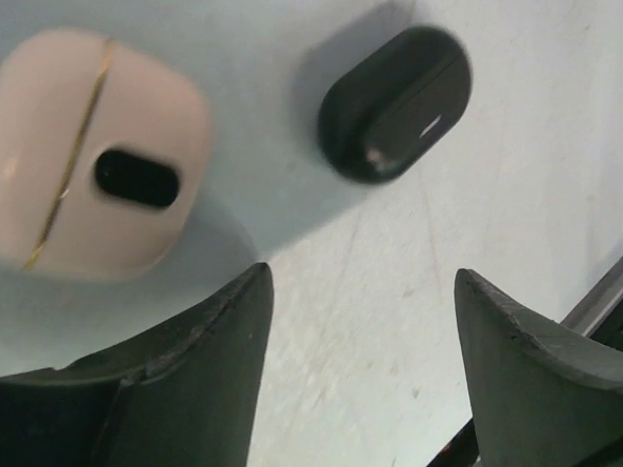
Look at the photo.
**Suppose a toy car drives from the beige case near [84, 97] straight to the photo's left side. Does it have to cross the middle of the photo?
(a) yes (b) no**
b

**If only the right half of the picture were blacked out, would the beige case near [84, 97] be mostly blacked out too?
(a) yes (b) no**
b

